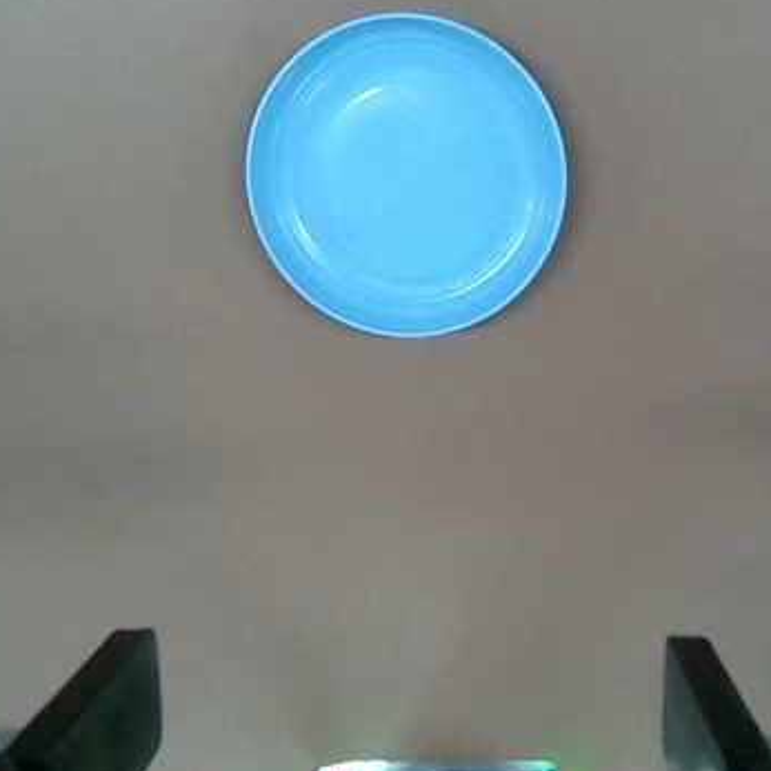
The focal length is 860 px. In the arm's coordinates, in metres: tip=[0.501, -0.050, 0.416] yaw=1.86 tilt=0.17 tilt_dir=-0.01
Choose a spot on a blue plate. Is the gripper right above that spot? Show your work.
Blue plate: at (405, 138)
Where the gripper would land: (484, 262)
Error right in the image ~ -0.048 m
Error up in the image ~ 0.079 m
Image right, in the arm's axes = (cos(yaw), sin(yaw)) = (cos(1.86), sin(1.86)) = (-0.285, 0.958)
Image up, in the arm's axes = (-sin(yaw), cos(yaw)) = (-0.958, -0.285)
Move = error right * image right + error up * image up = -0.048 * (-0.285, 0.958) + 0.079 * (-0.958, -0.285) = (-0.062, -0.068) m
New position = tip + move = (0.501, -0.050) + (-0.062, -0.068) = (0.439, -0.118) m
Distance to move = sqrt((-0.062)**2 + (-0.068)**2) = 0.092 m
Lined up (within 0.02 m)? 0.092 >= 0.02, so no
